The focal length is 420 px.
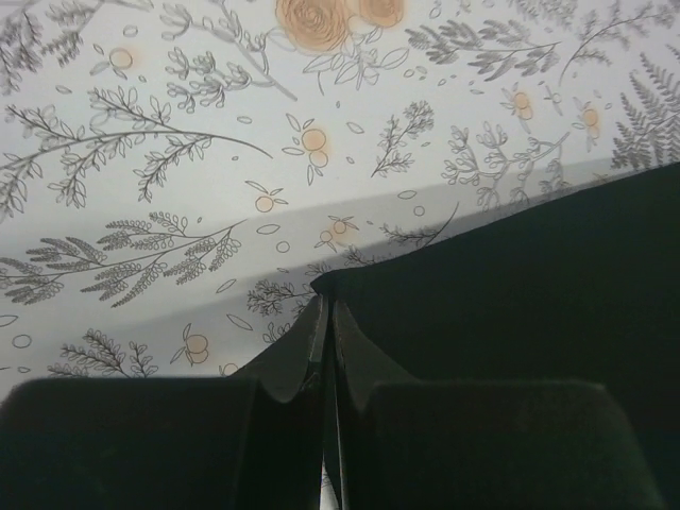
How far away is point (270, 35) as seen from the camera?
20.6 centimetres

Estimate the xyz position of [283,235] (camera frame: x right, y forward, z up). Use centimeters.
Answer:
(-2.4, 20.6, 1.2)

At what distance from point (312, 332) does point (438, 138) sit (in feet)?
0.550

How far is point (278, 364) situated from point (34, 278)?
0.468 ft

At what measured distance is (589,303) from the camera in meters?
0.244

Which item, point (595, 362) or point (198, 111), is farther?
point (595, 362)

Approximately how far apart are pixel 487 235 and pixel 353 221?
0.082m

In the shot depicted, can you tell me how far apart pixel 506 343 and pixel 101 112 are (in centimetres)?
23.1

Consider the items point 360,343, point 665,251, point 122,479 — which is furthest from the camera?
point 665,251

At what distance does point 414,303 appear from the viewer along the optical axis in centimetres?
21.8

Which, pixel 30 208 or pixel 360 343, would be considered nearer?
pixel 360 343

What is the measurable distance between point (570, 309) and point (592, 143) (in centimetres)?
11.6

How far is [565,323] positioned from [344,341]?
0.192 metres

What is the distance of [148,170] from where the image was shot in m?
0.187

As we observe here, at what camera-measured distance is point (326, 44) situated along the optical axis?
21.6 centimetres

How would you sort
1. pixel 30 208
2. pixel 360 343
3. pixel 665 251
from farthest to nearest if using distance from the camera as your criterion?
pixel 665 251, pixel 30 208, pixel 360 343

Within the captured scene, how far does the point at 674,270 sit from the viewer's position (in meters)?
0.258

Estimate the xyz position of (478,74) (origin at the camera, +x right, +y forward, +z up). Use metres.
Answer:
(0.087, 0.246, 0.109)

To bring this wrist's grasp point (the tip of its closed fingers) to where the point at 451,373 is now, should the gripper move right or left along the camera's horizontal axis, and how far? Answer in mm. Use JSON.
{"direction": "right", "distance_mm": 64}

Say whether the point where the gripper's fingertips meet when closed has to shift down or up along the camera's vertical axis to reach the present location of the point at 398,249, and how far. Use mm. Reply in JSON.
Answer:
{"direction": "up", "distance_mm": 23}

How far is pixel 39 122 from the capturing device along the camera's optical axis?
0.174 m

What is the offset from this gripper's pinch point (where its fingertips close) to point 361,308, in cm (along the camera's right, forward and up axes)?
(1.7, 6.1, -0.7)

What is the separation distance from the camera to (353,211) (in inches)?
8.60

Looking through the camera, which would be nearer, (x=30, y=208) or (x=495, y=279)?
(x=30, y=208)

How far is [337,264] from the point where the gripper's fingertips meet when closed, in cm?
6.8

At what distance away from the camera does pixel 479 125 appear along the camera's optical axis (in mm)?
245

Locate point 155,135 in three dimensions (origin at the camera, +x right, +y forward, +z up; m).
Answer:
(-0.080, 0.188, 0.056)
